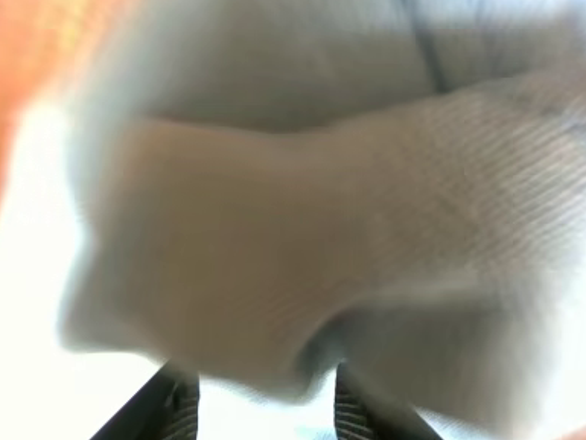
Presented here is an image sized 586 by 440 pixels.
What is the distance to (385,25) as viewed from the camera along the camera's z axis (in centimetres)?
8.4

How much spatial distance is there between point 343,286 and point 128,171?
0.046 meters

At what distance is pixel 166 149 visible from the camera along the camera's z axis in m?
0.091

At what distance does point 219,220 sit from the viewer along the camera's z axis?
8.7cm

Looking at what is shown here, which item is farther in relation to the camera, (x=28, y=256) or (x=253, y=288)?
(x=28, y=256)

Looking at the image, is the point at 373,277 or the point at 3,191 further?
the point at 3,191

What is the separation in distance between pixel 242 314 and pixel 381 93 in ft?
0.154

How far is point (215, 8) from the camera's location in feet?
0.274

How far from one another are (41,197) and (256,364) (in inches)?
2.33

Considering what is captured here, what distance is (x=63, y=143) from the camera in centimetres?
9.8

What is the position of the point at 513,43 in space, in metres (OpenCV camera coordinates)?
(0.037, -0.030, 0.084)

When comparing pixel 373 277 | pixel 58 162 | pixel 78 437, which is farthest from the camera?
pixel 78 437

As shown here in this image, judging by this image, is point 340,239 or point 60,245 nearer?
point 340,239

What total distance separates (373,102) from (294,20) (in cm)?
2.0

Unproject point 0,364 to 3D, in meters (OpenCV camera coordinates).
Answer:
(-0.081, 0.040, 0.133)

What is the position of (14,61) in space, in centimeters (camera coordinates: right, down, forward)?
(-5.3, -3.0, 9.0)

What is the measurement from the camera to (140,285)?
0.315ft

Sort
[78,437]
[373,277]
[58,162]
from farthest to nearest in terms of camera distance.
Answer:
[78,437]
[58,162]
[373,277]

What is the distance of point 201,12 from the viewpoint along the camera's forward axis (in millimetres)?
84

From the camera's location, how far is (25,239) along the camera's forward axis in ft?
0.362

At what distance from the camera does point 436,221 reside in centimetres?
7.4
